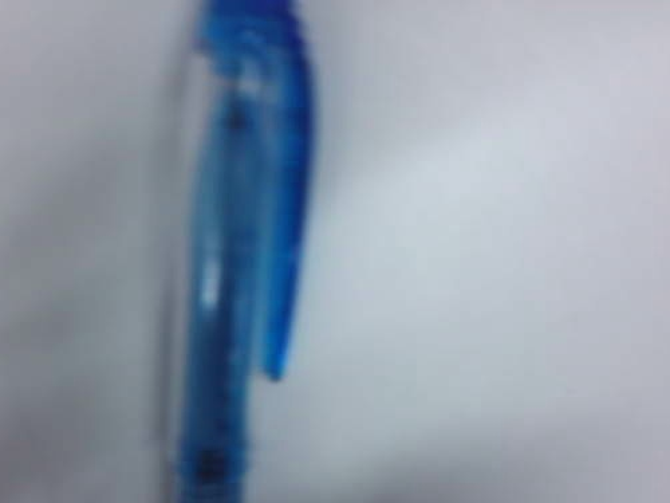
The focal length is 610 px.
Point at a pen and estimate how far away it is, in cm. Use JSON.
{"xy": [249, 187], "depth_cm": 7.8}
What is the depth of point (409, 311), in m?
0.088
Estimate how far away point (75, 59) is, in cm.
7.5
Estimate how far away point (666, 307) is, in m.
0.086
